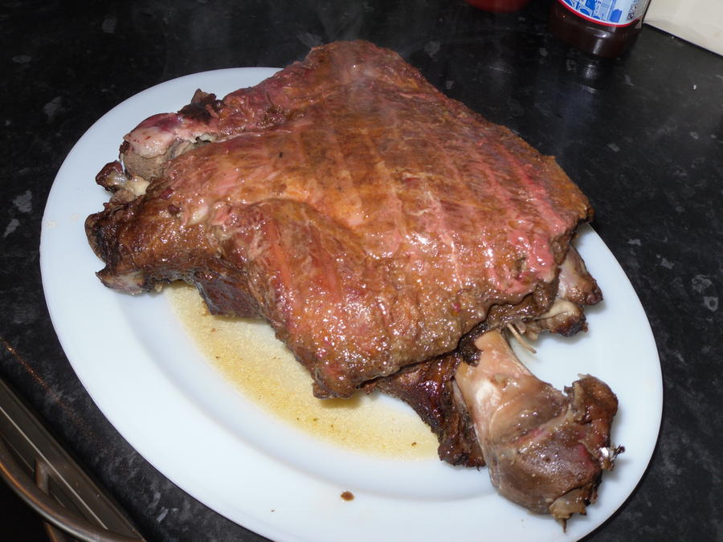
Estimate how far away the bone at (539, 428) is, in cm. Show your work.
Endpoints: (456, 368), (622, 451)
Real size: about 8.6 cm
Size in the image = sqrt((622 - 456)^2 + (451 - 368)^2) = 186 px
Focal length: about 730 px
Depth = focal length * real size / size in the image = 730 * 8.6 / 186 = 33.8 cm
